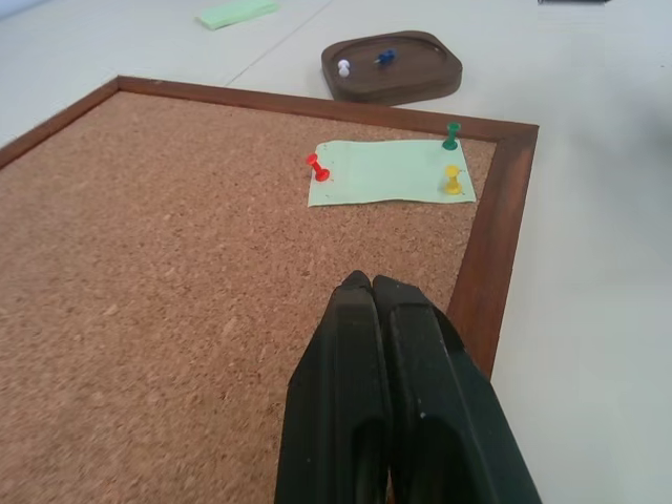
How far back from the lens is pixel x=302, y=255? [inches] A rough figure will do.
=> Around 7 in.
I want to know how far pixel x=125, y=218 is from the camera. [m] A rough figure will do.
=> Pixel x=125, y=218 sits about 0.19 m away.
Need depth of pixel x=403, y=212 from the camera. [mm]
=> About 178 mm from the camera.
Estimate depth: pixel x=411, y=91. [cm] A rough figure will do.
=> Looks like 27 cm.
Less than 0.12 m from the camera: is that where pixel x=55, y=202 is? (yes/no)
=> No
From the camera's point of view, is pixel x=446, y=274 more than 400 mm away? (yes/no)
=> No
